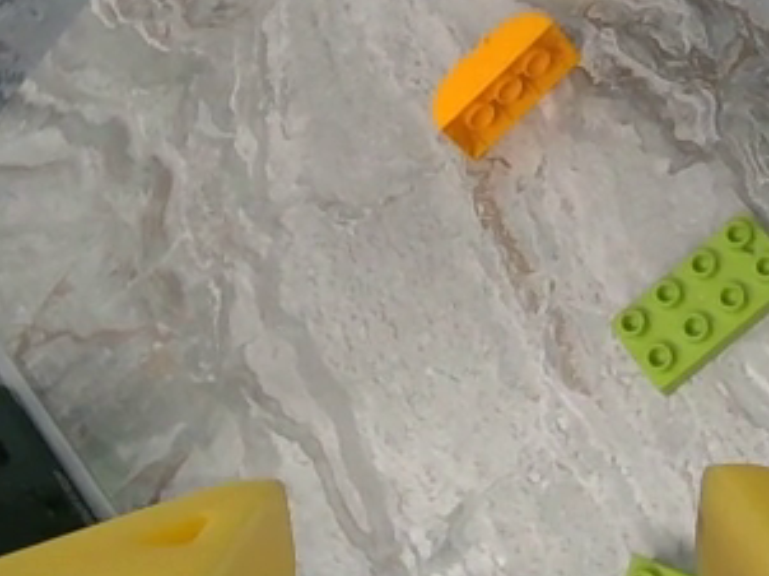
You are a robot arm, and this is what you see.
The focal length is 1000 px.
To reach the orange block at (525, 52), which vertical direction in the picture must the lime green studded brick at (742, 273) travel?
a. up
b. down
a.
What horizontal direction, left or right, takes the orange block at (525, 52) to the lime green studded brick at (742, 273) in this picture?
a. right
b. left
a.
